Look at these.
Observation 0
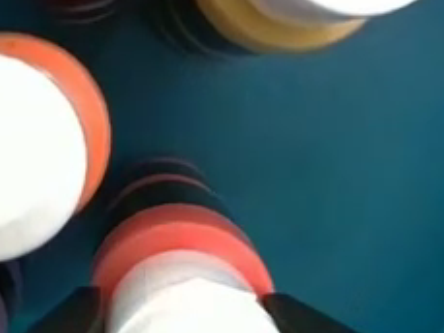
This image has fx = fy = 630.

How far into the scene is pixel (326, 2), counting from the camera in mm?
82 mm
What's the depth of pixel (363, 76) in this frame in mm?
192 mm
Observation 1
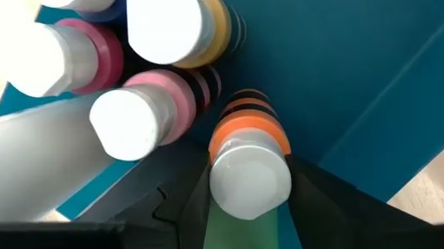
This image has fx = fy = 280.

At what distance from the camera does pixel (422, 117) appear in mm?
135 mm
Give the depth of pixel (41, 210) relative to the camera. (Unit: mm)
107 mm
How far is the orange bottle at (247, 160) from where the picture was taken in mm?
91 mm
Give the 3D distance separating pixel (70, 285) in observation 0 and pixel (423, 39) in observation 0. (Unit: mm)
126 mm
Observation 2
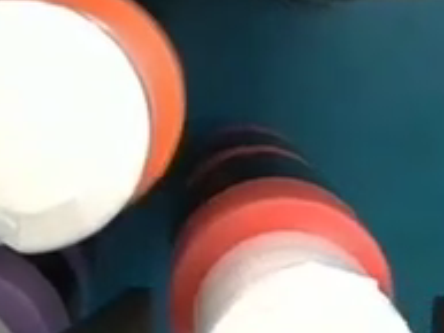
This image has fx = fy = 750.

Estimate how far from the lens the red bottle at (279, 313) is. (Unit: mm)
84 mm
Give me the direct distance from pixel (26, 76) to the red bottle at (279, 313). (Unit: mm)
38 mm
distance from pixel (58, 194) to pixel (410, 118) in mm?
124 mm
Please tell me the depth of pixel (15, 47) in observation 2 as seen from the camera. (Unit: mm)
76 mm
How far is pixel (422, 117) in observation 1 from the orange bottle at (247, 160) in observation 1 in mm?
100 mm
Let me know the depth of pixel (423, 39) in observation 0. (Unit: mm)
194 mm
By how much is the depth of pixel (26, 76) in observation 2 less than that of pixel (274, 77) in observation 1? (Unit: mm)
108 mm
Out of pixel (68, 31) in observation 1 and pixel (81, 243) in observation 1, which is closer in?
pixel (81, 243) in observation 1
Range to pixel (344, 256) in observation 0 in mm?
200 mm
